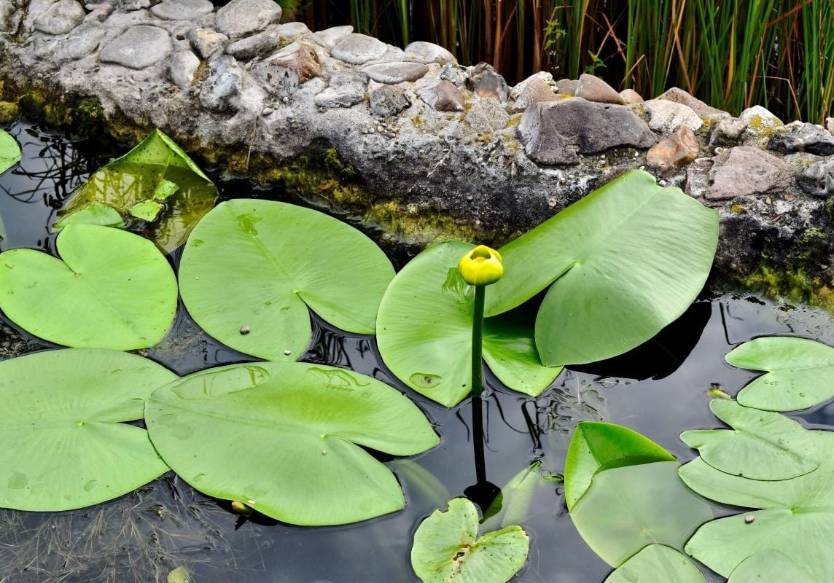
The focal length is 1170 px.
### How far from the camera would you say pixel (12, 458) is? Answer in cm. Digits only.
102.2

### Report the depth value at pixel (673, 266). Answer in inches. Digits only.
44.5

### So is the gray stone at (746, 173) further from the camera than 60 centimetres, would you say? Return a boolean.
True

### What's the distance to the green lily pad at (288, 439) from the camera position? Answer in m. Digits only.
1.036

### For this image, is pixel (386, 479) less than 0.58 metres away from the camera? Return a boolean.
False

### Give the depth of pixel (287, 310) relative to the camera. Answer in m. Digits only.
1.155

